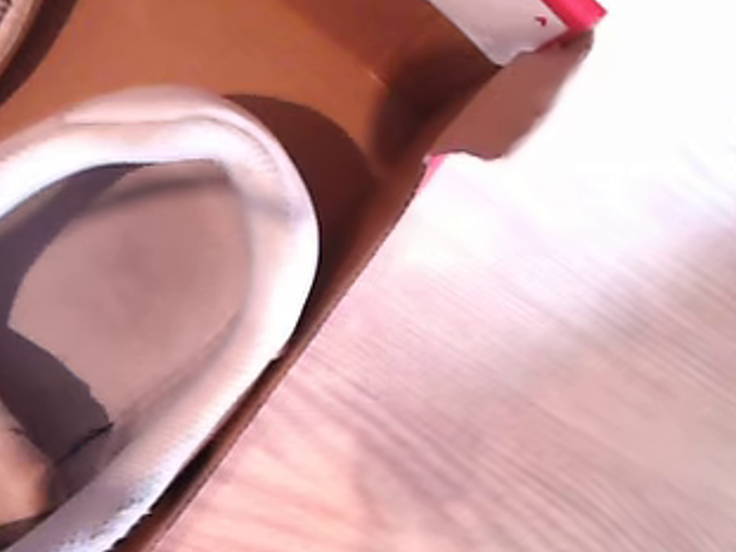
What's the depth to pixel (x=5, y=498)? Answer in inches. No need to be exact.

9in

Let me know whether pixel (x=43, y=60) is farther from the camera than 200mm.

yes

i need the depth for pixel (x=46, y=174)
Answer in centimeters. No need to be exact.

22cm

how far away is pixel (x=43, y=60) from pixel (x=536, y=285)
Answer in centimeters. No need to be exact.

16cm

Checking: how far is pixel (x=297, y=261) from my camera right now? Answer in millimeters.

219mm

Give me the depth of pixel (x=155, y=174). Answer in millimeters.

287mm

